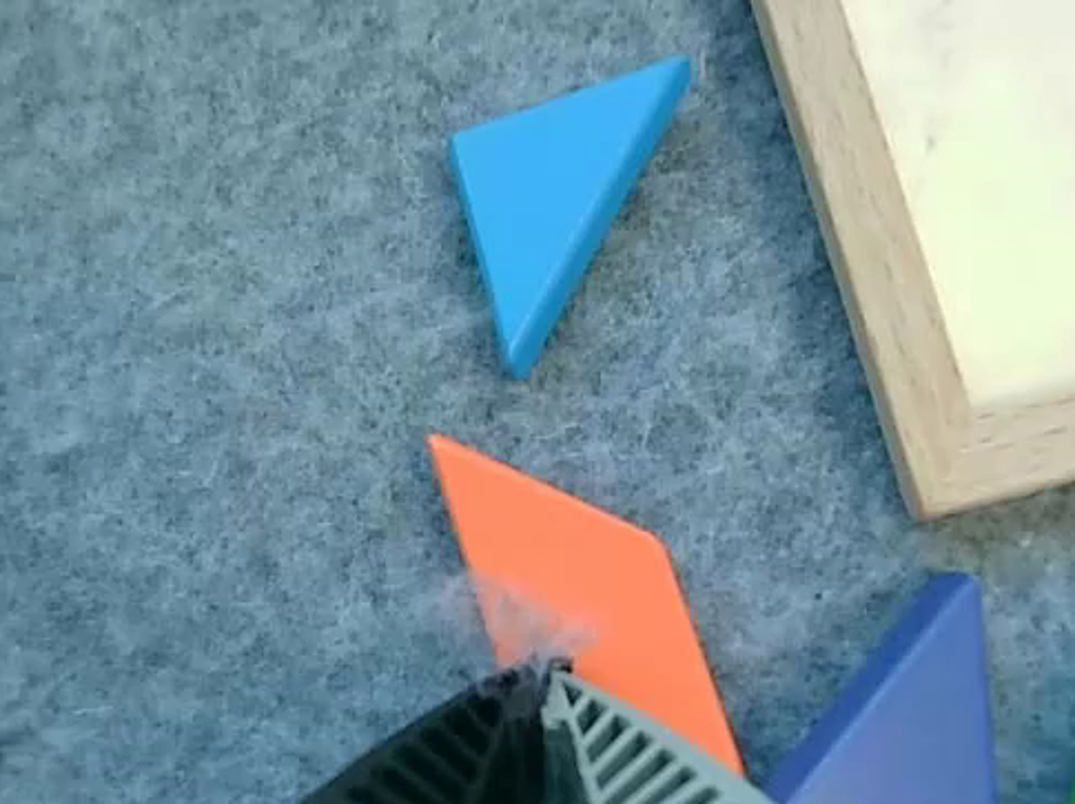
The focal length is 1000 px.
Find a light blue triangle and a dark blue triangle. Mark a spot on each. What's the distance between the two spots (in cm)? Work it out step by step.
Light blue triangle: at (546, 176), depth ~ 13.4 cm
Dark blue triangle: at (889, 780), depth ~ 11.6 cm
Difference in the image plane ~ 8.6 cm
Depth difference = 13.4 - 11.6 = 1.8 cm
Straight-line distance = sqrt(difference in the image plane**2 + depth difference**2) = sqrt(8.6**2 + 1.8**2) = 8.8 cm
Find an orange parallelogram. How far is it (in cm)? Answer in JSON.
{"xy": [546, 554], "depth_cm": 12.9}
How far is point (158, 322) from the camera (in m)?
0.151
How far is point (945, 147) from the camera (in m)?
0.132
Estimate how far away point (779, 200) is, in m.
0.138
